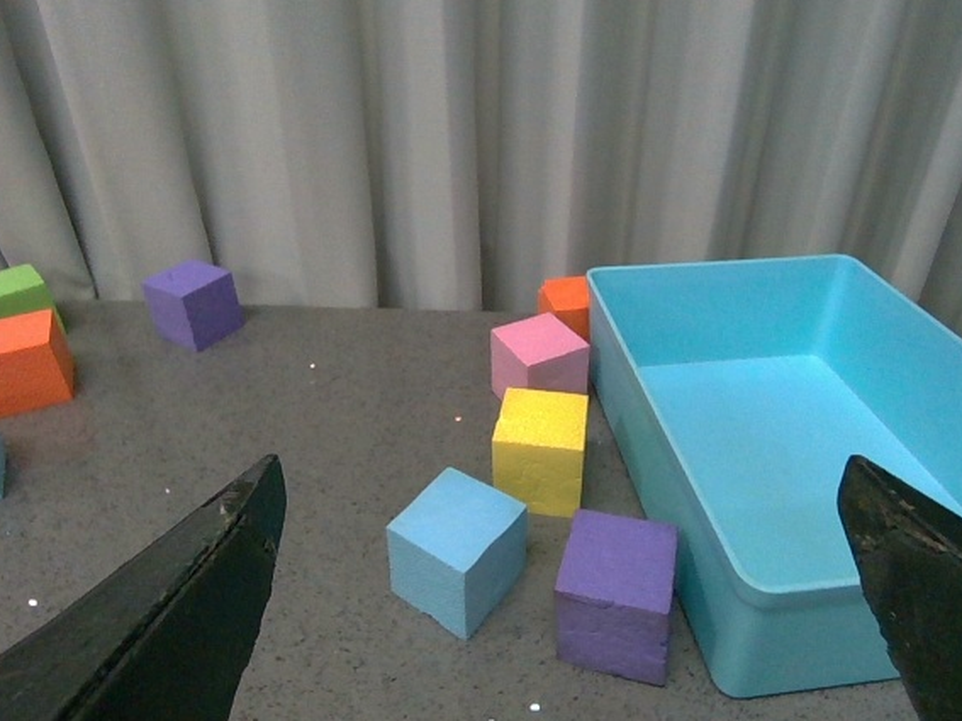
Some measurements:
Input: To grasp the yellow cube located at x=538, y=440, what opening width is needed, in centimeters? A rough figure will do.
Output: 6
